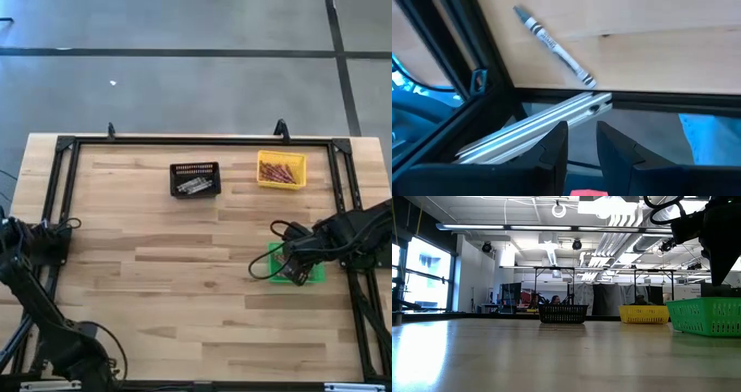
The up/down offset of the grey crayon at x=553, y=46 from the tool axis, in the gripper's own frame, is 46 millimeters up.
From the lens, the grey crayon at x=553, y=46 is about 155 millimeters away.
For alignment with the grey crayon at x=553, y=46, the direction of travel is left.
